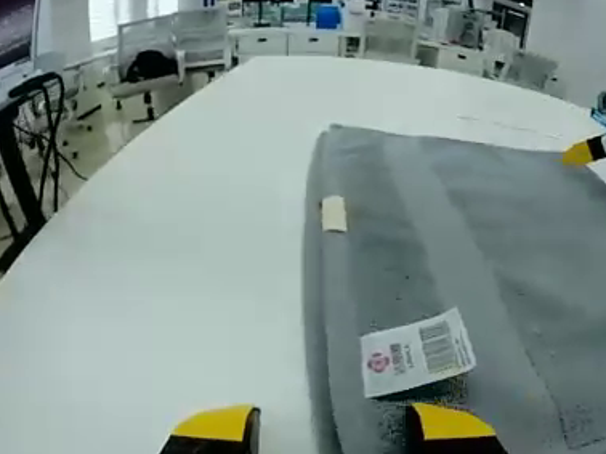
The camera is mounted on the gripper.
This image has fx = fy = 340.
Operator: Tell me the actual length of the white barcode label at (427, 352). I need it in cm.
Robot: 4.8 cm.
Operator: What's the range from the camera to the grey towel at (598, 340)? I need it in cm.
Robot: 16.4 cm.
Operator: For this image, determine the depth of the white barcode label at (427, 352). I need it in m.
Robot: 0.142 m.
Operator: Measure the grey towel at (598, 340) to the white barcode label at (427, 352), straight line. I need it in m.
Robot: 0.124 m.
